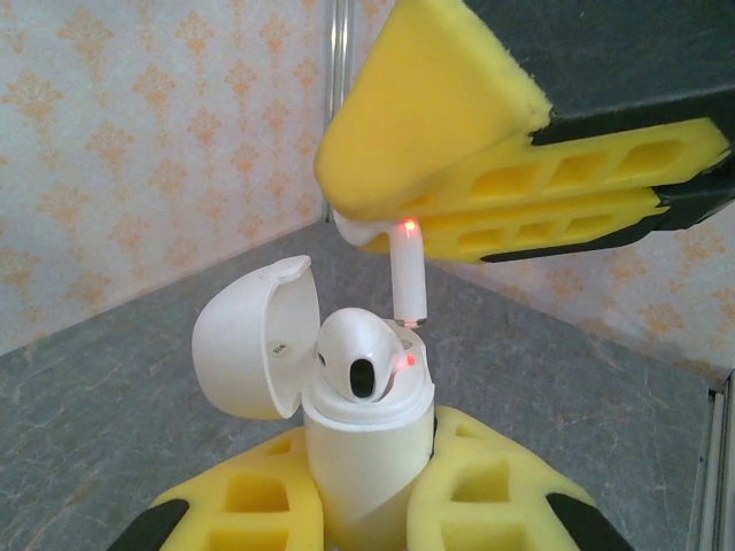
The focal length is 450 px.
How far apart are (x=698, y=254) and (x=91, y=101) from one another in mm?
802

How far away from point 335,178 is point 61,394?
556mm

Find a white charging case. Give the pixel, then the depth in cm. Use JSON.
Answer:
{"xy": [365, 431], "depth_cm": 6.1}

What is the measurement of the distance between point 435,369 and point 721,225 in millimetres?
410

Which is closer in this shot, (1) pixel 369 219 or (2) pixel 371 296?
(1) pixel 369 219

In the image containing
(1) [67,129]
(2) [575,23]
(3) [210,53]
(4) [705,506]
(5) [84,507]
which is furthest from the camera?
(3) [210,53]

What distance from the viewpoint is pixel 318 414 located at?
2.54 inches

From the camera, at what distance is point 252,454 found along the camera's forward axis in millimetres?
76

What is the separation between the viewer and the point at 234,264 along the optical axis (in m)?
0.766

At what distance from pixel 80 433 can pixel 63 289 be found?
0.222 meters

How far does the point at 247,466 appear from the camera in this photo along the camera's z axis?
7.1 centimetres

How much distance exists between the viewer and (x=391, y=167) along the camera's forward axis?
73mm

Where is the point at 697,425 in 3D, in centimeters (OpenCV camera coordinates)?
(39.8, 17.7, 53.1)

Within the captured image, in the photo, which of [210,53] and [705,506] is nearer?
[705,506]

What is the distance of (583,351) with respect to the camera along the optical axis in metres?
0.633

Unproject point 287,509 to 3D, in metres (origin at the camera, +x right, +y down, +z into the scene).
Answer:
(-0.011, 0.035, 0.067)

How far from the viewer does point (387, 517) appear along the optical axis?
0.067 metres

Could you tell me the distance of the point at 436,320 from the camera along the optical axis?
2.207ft
